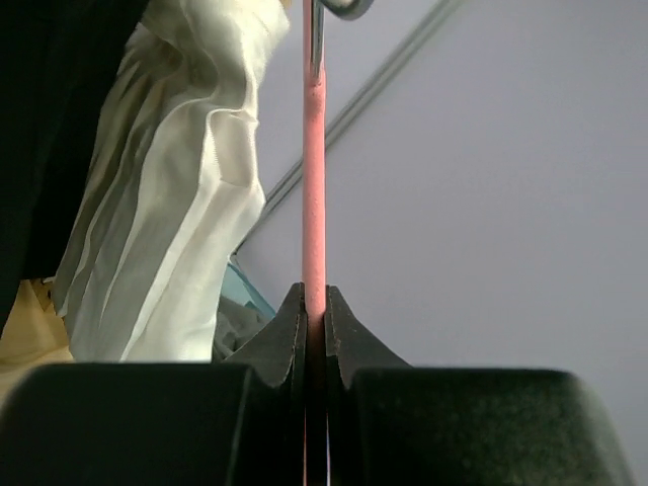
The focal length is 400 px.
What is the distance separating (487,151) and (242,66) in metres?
0.605

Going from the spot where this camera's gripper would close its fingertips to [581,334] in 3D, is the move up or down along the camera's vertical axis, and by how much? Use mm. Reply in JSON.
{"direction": "down", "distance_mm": 124}

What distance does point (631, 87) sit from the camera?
0.643 metres

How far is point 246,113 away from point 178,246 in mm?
102

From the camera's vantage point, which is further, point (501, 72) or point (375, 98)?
point (375, 98)

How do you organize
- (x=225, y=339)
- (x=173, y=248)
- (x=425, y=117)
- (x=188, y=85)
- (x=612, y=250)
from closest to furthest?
(x=173, y=248)
(x=188, y=85)
(x=225, y=339)
(x=612, y=250)
(x=425, y=117)

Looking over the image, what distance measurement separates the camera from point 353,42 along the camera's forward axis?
77.1cm

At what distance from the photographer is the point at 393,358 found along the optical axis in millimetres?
83

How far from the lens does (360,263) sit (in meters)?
0.852

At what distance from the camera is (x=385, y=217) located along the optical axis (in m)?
0.838

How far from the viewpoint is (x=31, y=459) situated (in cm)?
2.9

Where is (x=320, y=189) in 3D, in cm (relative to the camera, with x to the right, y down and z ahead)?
(-0.2, -1.8, 12.5)

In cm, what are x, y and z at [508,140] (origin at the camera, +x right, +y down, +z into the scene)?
(34.1, -19.8, 72.9)

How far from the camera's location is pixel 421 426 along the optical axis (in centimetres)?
3.1

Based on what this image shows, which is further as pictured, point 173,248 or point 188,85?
point 188,85

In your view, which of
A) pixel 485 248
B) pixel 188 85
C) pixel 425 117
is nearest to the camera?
pixel 188 85

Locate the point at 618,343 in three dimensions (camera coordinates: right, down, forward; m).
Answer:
(0.459, 0.152, 0.612)

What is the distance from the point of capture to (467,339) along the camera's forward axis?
0.723 metres

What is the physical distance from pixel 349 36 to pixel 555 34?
37.4 centimetres

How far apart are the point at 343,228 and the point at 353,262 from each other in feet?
0.271

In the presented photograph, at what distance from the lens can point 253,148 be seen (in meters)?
0.272

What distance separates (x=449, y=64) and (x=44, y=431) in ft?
2.988

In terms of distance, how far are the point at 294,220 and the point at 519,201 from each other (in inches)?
19.64

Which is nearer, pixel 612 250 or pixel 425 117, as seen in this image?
pixel 612 250

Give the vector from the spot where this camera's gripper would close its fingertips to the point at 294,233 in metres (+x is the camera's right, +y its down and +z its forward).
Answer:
(-0.074, -0.052, 0.812)

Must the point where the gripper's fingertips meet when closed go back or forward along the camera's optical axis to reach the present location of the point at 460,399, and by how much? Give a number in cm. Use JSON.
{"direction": "back", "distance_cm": 11.7}

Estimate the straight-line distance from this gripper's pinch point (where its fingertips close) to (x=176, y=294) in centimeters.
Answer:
13.6
